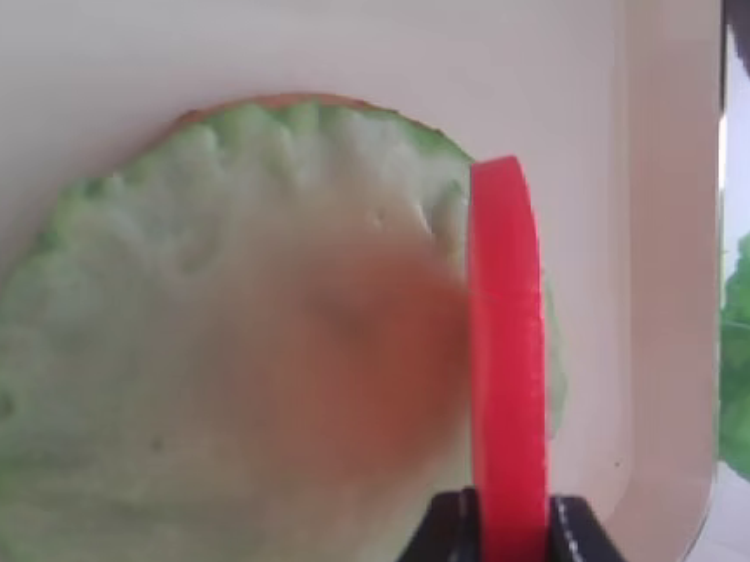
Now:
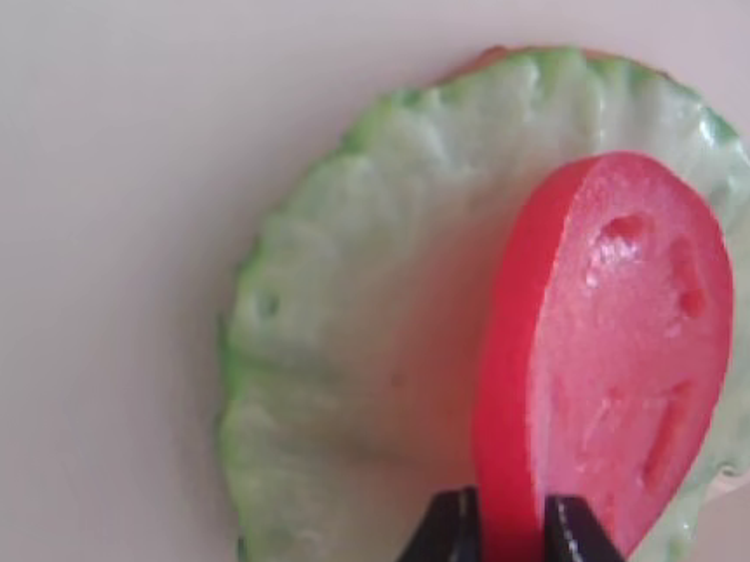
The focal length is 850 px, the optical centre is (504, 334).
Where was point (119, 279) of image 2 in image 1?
out of view
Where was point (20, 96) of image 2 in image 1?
out of view
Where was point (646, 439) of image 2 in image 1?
hidden
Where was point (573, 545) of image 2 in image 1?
on the gripper
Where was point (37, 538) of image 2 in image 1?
out of view
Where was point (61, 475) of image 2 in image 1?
out of view
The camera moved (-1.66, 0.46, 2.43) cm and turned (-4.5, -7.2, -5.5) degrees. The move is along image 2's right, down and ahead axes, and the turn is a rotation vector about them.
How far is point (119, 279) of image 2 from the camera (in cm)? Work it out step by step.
In image 1: out of view, so can't triangulate
Depth by eye ≈ 12.5 cm
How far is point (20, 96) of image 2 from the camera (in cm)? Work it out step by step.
In image 1: out of view, so can't triangulate
Depth by eye ≈ 11.1 cm
